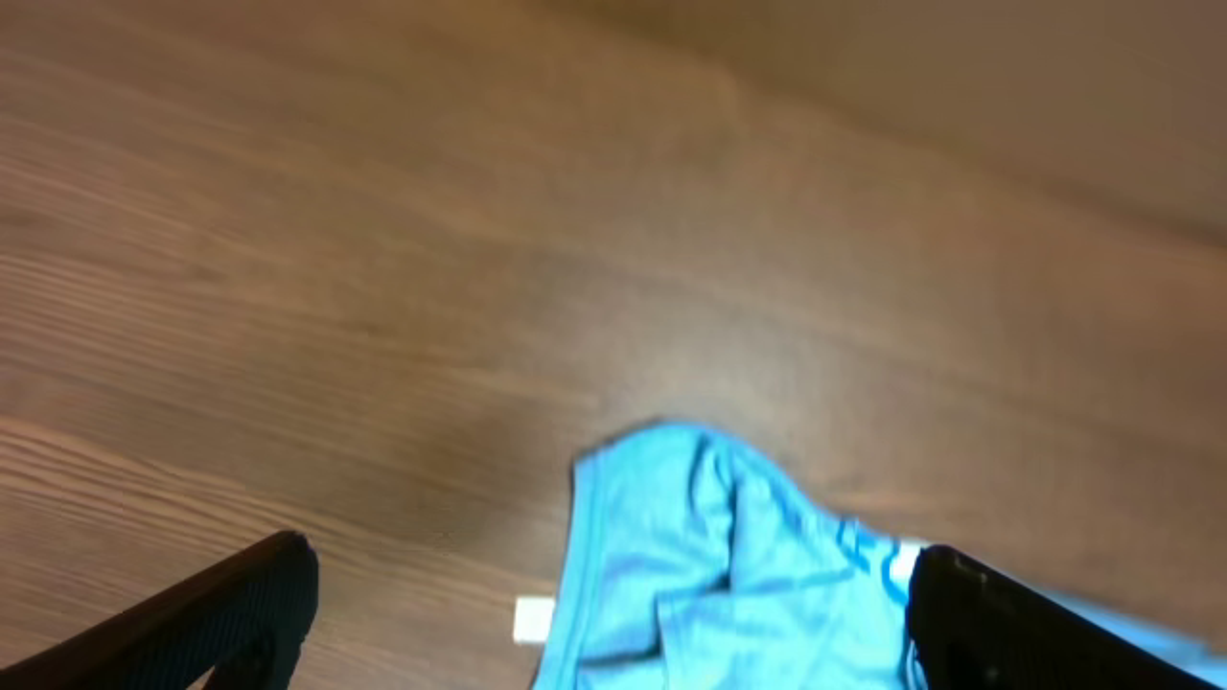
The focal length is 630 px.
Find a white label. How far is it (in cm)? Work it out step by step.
Position in the image: (533, 606)
Endpoints: (531, 642), (535, 596)
Size in pixels = √((535 − 531)² + (642 − 596)²) = 46 px
Physical size ≈ 2.8 cm
Distance from the camera = focal length × physical size / size in pixels = 630 × 2.8 / 46 = 38.3 cm
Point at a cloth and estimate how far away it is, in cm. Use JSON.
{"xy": [735, 591], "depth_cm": 39.9}
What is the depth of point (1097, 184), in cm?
46.6
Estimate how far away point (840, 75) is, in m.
0.452
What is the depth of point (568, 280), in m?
0.416
